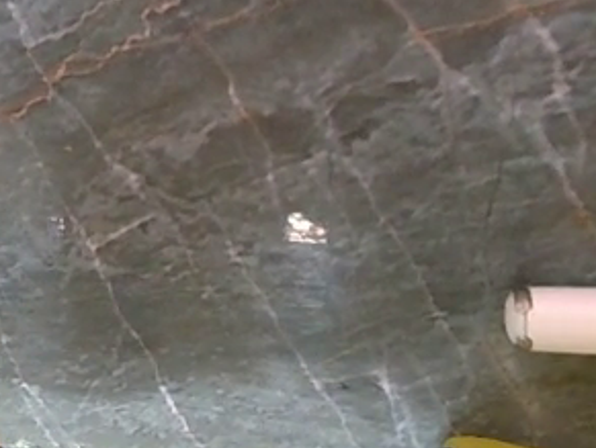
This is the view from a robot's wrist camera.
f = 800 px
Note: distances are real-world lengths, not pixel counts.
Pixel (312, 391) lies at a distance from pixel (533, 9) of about 4.9 cm.
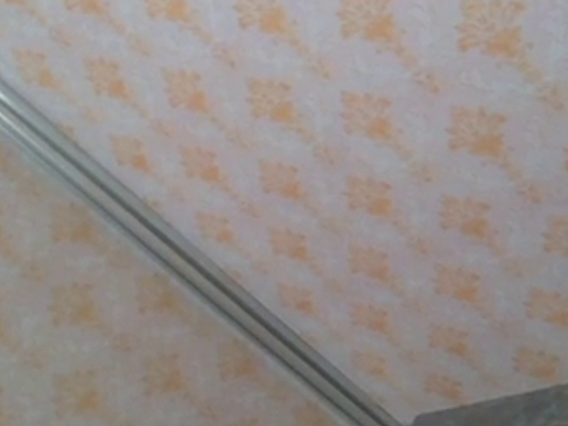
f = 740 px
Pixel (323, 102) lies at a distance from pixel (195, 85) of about 13.4 cm.
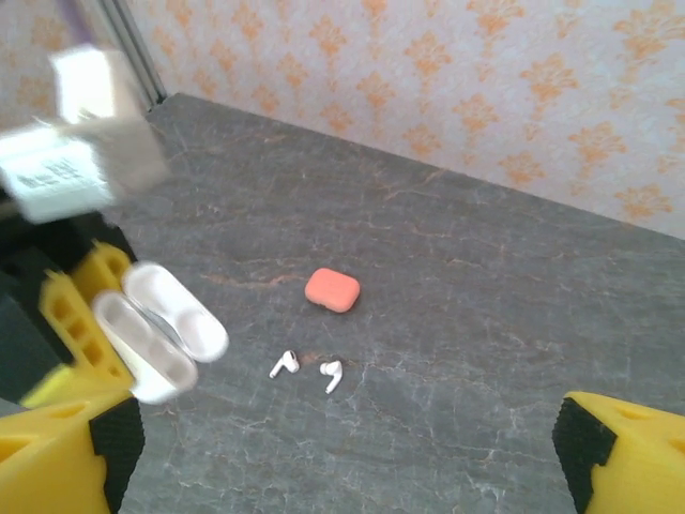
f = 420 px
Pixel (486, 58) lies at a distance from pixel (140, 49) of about 64.2 cm.
